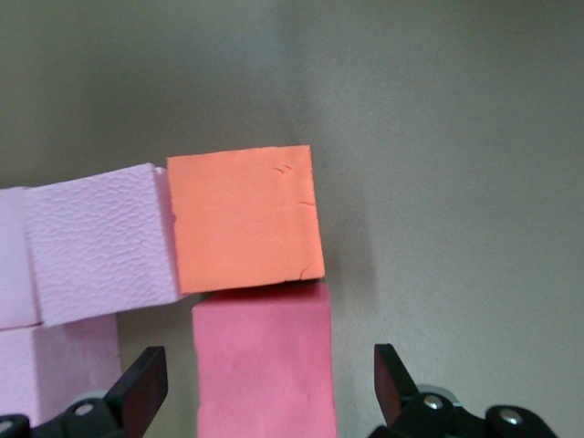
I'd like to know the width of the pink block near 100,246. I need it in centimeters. Around 6.1 centimeters
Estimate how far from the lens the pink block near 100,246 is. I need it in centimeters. Around 14.9 centimeters
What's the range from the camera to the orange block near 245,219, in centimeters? Around 15.1 centimeters
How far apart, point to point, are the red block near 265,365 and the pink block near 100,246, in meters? Around 0.085 meters
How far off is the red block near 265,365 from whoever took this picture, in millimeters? Around 142 millimeters
